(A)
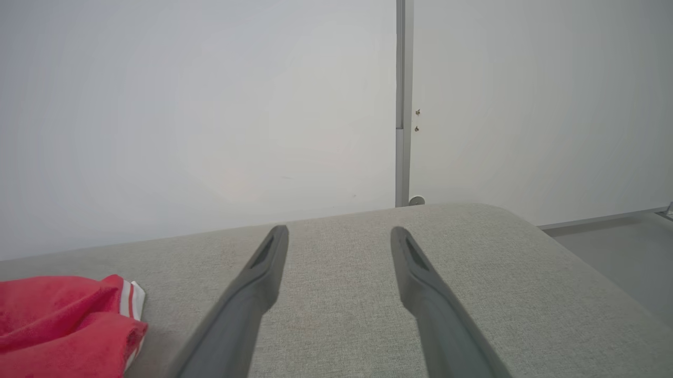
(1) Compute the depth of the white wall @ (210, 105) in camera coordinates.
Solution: 48 centimeters.
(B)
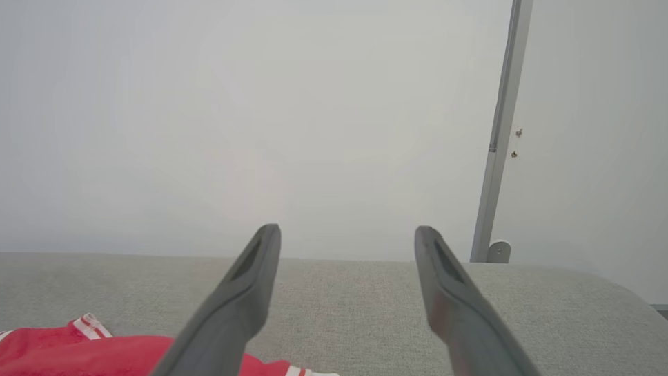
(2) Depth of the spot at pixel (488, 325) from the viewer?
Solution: 7 centimeters from the camera.
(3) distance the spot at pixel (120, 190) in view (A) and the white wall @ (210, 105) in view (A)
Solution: ~26 centimeters
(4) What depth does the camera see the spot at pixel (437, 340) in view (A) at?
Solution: Close to 7 centimeters.
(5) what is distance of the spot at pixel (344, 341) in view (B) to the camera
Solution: 31 centimeters or so.
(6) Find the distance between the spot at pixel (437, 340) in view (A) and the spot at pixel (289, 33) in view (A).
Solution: 52 centimeters
